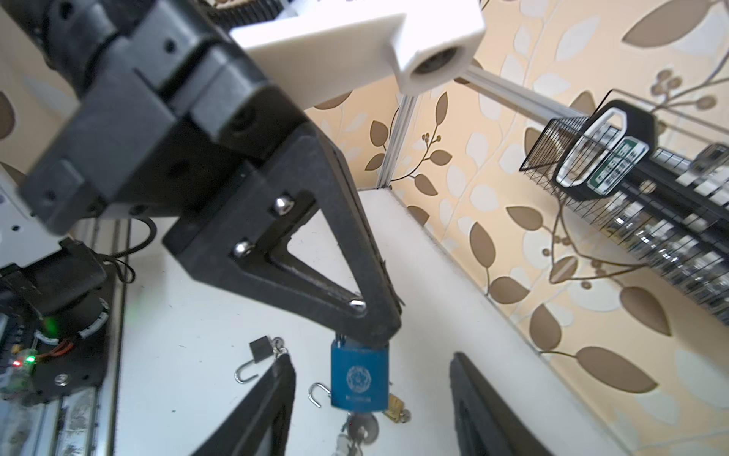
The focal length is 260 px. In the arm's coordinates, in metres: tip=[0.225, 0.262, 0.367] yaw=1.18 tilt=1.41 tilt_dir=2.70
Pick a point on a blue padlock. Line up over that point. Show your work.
Blue padlock: at (360, 364)
Spot straight below the gripper: (362, 384)
Offset right in the image ≈ -0.002 m
Offset up in the image ≈ 0.005 m
Image right, in the arm's axes = (cos(yaw), sin(yaw)) = (cos(1.18), sin(1.18)) = (0.381, 0.925)
Image up, in the arm's axes = (-sin(yaw), cos(yaw)) = (-0.925, 0.381)
Move = offset right · image right + offset up · image up = -0.002 · (0.381, 0.925) + 0.005 · (-0.925, 0.381) = (-0.005, 0.000) m
Target = tip + move = (0.225, 0.262) + (-0.005, 0.000) = (0.220, 0.262) m
Distance to move = √((-0.005)² + 0.000²) = 0.005 m
Already lined up (within 0.02 m)? 0.005 < 0.02, so yes
